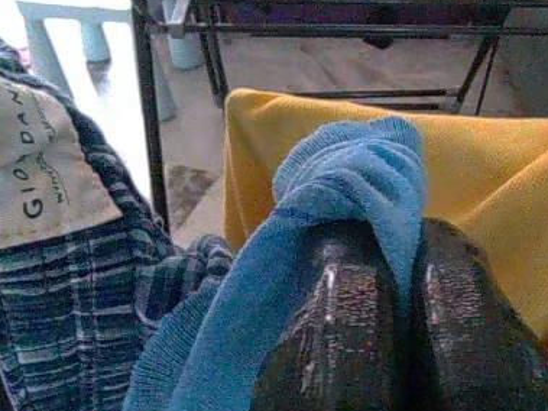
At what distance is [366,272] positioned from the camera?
2.79 inches

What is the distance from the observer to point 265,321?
0.313 ft

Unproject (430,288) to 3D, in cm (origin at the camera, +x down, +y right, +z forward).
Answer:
(1.0, 1.9, 6.8)

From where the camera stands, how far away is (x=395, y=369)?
0.203ft

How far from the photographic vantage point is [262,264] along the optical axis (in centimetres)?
9.2

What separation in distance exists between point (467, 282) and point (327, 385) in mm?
21

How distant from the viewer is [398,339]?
65 millimetres

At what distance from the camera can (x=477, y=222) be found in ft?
0.357

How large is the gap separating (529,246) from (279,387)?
6.2cm

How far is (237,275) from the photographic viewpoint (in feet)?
0.310

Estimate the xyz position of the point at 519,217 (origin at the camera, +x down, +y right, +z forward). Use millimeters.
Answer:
(2, 45, 102)

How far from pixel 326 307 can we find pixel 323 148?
4.3 cm

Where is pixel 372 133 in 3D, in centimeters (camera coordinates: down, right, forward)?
(-1.2, 1.7, 10.0)

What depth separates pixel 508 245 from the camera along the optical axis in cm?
10.5

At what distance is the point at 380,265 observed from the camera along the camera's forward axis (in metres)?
0.073

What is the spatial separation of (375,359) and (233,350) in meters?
0.043

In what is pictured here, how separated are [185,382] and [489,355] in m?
0.061

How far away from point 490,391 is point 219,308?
0.169 feet
